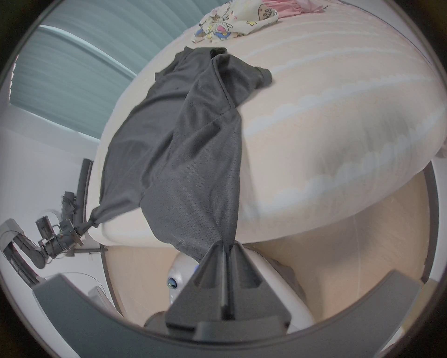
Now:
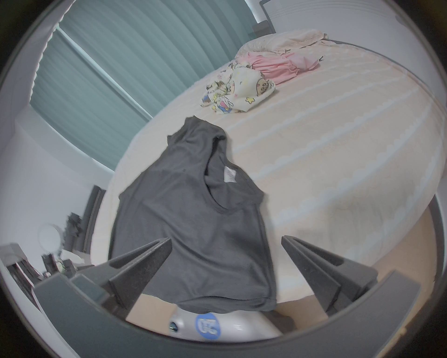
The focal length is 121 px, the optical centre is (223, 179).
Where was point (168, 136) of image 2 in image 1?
[156, 73]
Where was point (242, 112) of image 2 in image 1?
[242, 36]
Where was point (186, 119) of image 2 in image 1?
[177, 54]
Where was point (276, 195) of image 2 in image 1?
[291, 85]
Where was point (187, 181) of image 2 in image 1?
[179, 98]
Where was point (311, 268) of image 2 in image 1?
on the gripper
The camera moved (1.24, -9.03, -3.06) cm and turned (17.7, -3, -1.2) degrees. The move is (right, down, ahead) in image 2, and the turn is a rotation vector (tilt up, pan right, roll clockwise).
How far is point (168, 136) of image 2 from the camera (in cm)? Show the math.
Same point in image 1: (156, 73)
Lens distortion: too large to triangulate
Depth: about 42.8 cm
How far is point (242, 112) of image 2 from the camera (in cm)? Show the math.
Same point in image 1: (242, 36)
Lens distortion: too large to triangulate
Depth: about 29.2 cm
